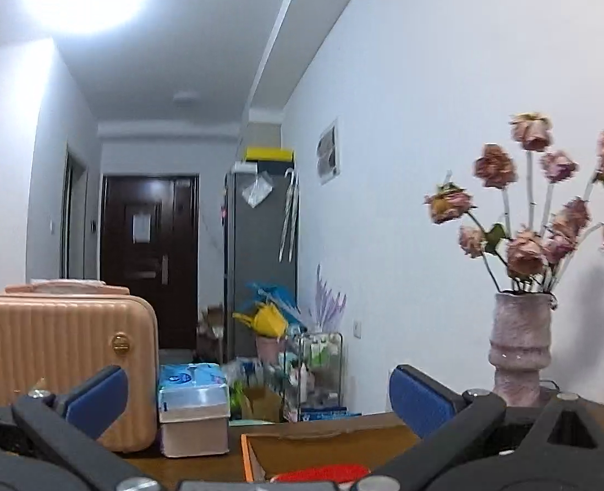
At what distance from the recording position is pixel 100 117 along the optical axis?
416.4cm

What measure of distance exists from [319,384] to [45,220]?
233.6 centimetres

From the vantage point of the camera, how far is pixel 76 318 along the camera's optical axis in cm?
49.7

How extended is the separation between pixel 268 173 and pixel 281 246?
24.37 inches

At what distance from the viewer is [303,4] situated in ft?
7.16

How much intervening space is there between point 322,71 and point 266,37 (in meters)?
0.58

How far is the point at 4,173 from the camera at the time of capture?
7.438ft

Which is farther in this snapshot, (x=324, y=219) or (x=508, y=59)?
(x=324, y=219)

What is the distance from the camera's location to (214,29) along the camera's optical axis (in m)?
2.68

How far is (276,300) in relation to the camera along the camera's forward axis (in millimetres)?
2730

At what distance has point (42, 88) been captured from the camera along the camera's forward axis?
2383 mm

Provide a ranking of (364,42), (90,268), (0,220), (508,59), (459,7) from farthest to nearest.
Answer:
(90,268)
(0,220)
(364,42)
(459,7)
(508,59)

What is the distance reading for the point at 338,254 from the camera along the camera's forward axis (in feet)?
7.95

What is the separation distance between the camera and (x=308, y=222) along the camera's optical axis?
3.03 m

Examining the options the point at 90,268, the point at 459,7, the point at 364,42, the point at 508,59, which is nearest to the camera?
the point at 508,59

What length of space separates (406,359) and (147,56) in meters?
2.98

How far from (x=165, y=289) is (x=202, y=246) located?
68.0cm

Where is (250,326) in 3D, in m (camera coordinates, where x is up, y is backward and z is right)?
(-0.594, -2.965, -0.374)

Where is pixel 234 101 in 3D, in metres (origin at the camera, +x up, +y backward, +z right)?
(1.500, -4.035, -0.677)

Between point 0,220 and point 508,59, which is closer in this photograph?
point 508,59

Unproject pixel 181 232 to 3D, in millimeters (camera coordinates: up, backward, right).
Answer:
(169, -4762, -1426)

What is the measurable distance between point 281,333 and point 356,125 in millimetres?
1370

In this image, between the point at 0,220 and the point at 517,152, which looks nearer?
the point at 517,152
